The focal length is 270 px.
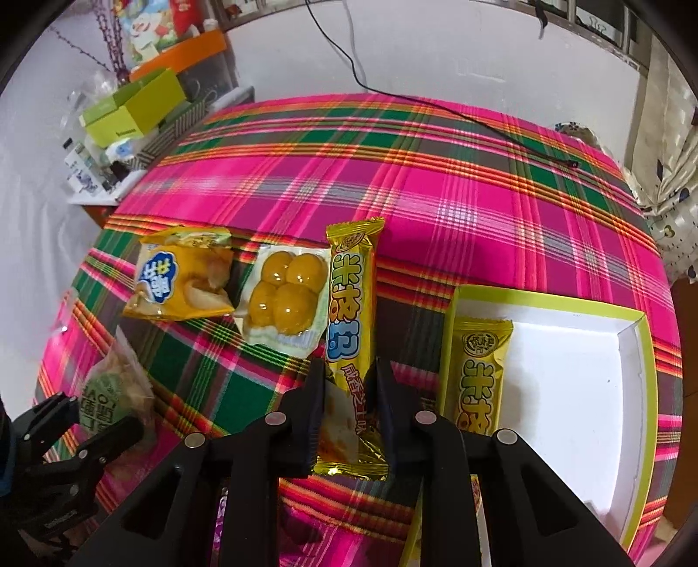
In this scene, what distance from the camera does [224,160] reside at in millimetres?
290

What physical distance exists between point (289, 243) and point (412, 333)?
0.370 feet

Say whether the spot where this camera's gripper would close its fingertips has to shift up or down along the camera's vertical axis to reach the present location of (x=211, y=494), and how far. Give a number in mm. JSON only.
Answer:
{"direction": "down", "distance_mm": 19}

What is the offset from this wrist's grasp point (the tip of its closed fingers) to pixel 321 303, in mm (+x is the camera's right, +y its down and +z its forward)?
(-17, -32, 31)

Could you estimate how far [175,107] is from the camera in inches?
15.15

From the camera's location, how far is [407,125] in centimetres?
27.2

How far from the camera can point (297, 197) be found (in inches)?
8.84

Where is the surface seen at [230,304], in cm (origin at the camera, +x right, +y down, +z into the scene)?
(-7.2, 0.5, 15.3)

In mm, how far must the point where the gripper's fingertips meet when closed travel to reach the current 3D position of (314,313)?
44

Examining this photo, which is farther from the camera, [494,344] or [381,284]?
[381,284]

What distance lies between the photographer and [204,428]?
139 millimetres

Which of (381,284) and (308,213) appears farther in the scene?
(308,213)

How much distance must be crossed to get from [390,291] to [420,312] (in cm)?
2.4

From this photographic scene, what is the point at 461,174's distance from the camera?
0.707ft

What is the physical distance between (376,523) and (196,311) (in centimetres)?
16.1

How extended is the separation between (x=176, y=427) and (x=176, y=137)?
1.897 ft

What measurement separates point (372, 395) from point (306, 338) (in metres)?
0.061

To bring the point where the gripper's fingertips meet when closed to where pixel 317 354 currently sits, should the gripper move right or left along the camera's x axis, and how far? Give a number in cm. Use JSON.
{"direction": "left", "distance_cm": 1.9}

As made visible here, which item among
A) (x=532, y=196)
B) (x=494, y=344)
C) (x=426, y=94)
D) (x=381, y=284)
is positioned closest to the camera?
(x=494, y=344)

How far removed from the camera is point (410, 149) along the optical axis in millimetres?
243

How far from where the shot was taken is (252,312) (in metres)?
0.159

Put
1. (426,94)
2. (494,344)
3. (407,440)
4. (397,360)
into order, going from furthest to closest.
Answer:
1. (426,94)
2. (397,360)
3. (494,344)
4. (407,440)

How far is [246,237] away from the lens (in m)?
0.209

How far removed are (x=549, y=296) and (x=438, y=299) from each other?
0.069 metres

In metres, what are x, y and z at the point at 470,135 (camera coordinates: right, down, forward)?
(0.145, -0.190, 0.251)

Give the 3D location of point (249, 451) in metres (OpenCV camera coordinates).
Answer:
(-0.027, 0.043, 0.061)

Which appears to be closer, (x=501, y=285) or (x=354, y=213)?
(x=501, y=285)
